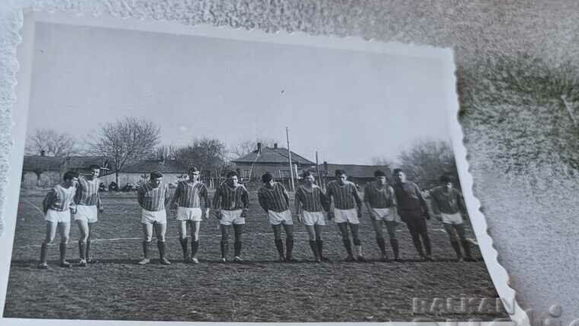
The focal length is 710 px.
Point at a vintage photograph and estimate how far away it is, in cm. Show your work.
Pixel: (237, 179)
Edge pixels: (17, 161), (471, 198)
Size in the image = √((471 - 17)² + (198 - 161)²) = 456 px
Physical size ≈ 8.7 cm
Distance from the camera = focal length × physical size / size in the image = 710 × 8.7 / 456 = 13.5 cm
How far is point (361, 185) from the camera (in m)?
0.140
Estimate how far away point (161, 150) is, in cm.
13.6
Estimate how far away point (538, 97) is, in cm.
15.7
